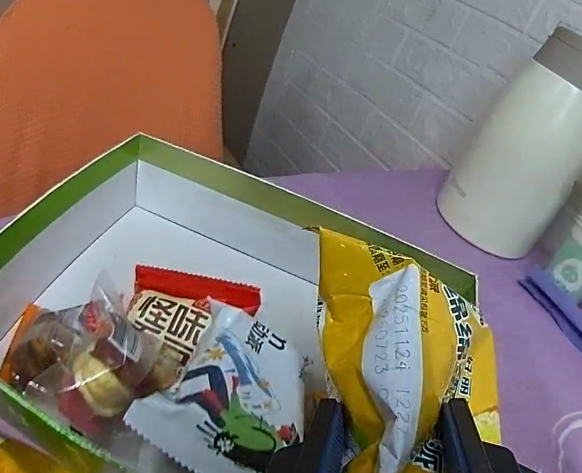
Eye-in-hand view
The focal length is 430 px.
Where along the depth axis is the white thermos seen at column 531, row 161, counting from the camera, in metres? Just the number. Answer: 0.373
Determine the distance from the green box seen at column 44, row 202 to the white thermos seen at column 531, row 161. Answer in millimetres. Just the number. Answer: 414
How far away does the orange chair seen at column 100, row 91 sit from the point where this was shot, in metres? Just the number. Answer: 0.518
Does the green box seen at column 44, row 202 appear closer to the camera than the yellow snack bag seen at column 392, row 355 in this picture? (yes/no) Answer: no
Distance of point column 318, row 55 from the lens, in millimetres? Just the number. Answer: 841
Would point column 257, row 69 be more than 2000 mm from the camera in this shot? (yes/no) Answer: no
